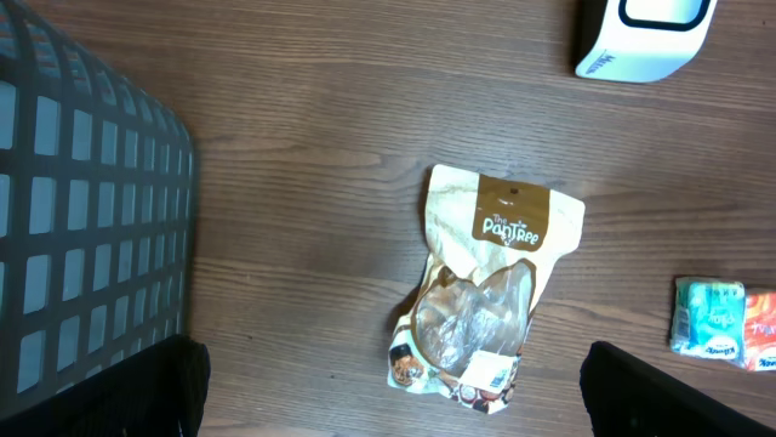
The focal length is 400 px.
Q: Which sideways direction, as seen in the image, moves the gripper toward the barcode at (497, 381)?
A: right
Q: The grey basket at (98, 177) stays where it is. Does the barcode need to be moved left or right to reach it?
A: left
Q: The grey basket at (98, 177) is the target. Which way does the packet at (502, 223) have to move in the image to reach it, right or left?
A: left
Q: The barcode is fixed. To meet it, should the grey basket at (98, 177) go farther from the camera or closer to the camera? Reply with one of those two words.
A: farther
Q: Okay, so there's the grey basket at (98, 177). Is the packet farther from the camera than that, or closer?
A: farther
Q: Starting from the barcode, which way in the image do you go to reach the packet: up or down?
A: up
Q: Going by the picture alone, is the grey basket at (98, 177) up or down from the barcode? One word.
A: up
